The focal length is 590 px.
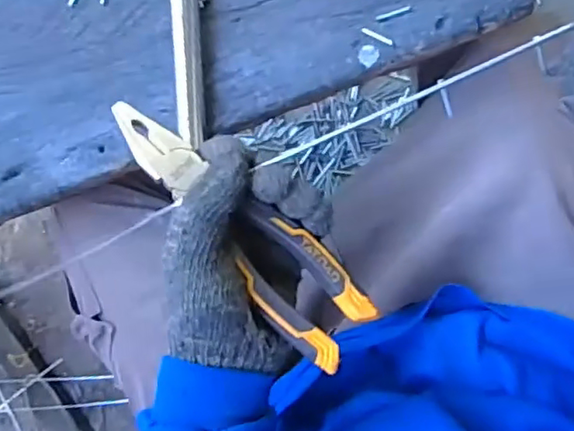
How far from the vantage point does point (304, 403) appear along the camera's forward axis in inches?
17.28

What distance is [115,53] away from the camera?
508 mm

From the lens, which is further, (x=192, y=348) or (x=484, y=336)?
(x=484, y=336)

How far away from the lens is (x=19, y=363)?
91.6cm

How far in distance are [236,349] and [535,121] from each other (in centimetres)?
30.2

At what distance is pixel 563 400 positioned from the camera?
0.396m

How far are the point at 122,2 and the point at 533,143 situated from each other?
0.359 meters

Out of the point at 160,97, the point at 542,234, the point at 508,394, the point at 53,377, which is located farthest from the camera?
the point at 53,377

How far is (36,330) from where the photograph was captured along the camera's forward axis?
950 mm

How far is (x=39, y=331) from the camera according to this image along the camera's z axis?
3.121ft

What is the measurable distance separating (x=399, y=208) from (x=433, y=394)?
168 mm

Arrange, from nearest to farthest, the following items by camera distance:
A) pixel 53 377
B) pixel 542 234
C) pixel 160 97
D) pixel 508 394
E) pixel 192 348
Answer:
pixel 192 348 < pixel 508 394 < pixel 542 234 < pixel 160 97 < pixel 53 377

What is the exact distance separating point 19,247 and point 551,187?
2.665 ft

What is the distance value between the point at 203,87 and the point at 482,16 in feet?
0.742

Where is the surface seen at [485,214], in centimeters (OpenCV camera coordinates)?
(15.1, -0.1, 44.8)

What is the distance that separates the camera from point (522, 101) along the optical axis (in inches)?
18.48

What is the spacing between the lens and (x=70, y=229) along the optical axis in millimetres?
567

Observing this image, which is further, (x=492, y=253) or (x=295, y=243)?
(x=492, y=253)

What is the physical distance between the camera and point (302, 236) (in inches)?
13.88

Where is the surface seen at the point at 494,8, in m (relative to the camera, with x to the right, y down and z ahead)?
(0.160, -0.159, 0.456)

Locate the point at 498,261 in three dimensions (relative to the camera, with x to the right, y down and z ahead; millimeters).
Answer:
(158, 34, 442)

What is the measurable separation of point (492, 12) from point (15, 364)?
835 mm
